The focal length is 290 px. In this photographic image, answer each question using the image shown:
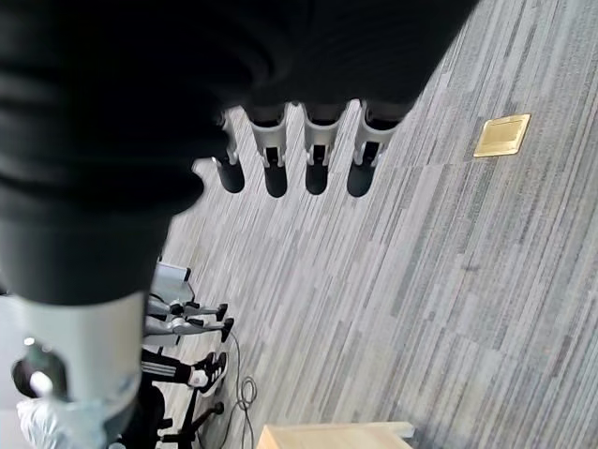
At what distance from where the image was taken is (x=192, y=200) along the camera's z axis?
7.0cm

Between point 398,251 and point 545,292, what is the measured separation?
331 mm

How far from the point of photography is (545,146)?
66.6 centimetres

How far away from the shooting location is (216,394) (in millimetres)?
1427

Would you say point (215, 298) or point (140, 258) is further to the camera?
point (215, 298)

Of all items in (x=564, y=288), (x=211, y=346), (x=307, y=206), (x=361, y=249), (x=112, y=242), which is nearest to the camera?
(x=112, y=242)

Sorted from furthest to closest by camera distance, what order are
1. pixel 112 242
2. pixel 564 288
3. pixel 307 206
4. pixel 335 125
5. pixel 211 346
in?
pixel 211 346
pixel 307 206
pixel 564 288
pixel 335 125
pixel 112 242

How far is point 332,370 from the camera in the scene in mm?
913

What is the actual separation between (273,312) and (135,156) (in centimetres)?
123.9

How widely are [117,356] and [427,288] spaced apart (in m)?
0.786

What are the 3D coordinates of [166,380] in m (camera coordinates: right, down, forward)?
(-0.659, 0.773, 1.410)

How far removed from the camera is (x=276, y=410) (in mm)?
1053

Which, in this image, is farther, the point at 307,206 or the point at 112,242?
the point at 307,206

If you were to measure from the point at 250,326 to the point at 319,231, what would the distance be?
0.579 meters

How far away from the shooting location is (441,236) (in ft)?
2.549

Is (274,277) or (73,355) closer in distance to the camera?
(73,355)

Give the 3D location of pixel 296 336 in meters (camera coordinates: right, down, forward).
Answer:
(-0.009, 0.415, 1.072)

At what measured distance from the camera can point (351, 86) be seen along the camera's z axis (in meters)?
0.086

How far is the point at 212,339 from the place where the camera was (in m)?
1.615

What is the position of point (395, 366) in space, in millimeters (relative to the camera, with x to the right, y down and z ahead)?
(247, 369, 763)

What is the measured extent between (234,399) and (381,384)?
32.13 inches

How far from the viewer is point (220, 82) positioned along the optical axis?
6.1 centimetres

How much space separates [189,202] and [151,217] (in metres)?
0.010
